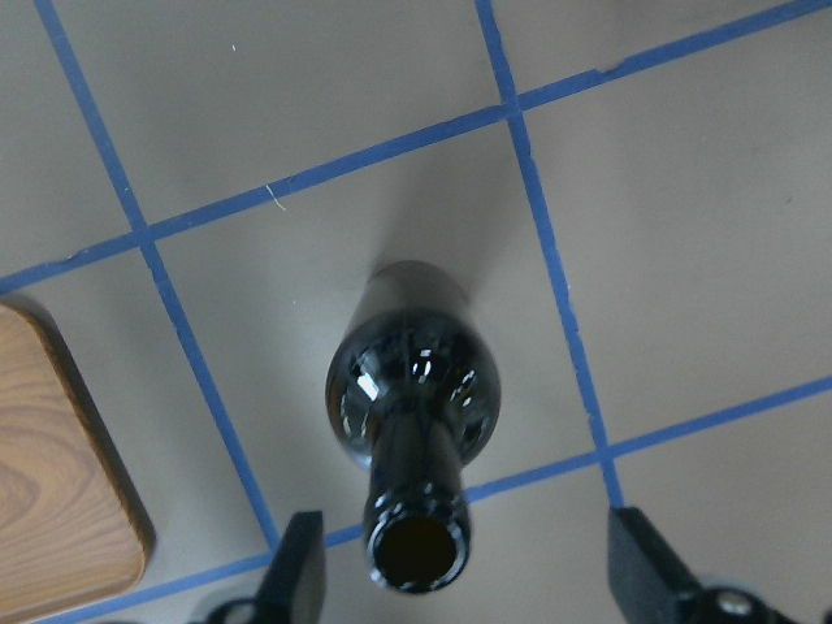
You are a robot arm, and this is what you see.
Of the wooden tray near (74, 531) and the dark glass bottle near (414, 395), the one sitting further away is the wooden tray.
